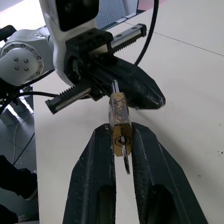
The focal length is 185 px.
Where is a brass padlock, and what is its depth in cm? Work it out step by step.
Location: (120, 123)
Edge pixels: (110, 128), (131, 126)
Apparent size = sqrt((131 - 110)^2 + (128 - 126)^2) = 21 px
True size ≈ 1.0 cm
Depth = focal length * true size / apparent size = 185 * 1.0 / 21 = 8.8 cm
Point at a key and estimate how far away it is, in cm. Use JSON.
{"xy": [125, 158], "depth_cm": 9.0}
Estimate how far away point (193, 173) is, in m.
0.202
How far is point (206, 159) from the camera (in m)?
0.209
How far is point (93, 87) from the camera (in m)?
0.171
